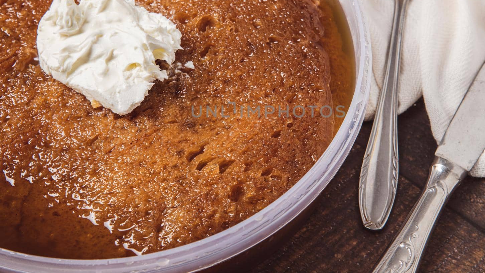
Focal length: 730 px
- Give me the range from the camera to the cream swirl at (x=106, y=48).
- It's roughly 33.9 cm from the lens.
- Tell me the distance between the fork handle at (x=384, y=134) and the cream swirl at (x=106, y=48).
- It's about 15.2 cm.
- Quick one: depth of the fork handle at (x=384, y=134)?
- It's roughly 38.9 cm from the lens.
